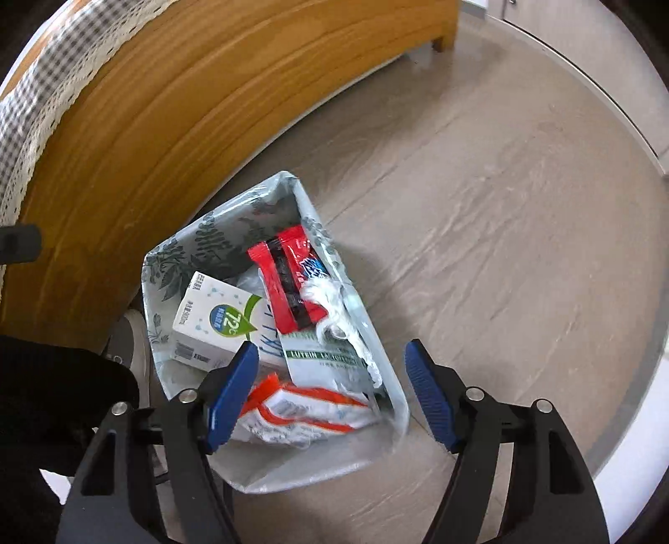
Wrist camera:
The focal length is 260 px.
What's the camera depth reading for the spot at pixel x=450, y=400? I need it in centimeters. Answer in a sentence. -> It's about 7.0 centimeters away.
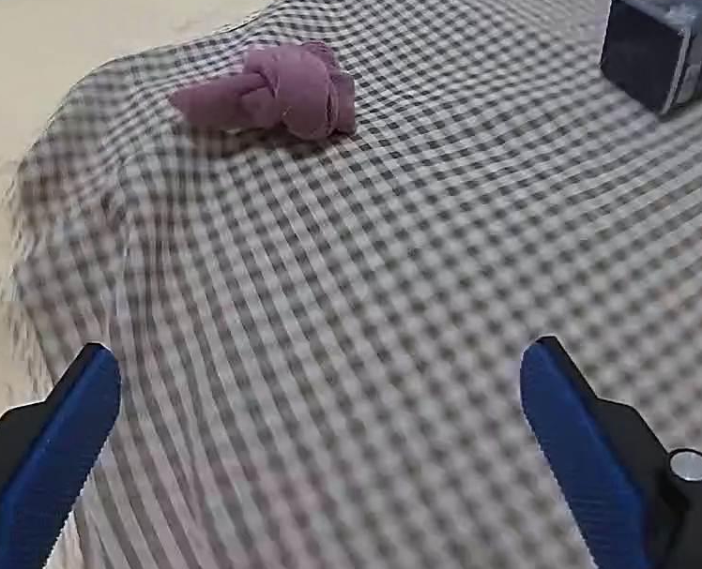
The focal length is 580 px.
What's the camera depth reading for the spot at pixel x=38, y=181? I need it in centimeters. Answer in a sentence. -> It's about 36.1 centimeters away.
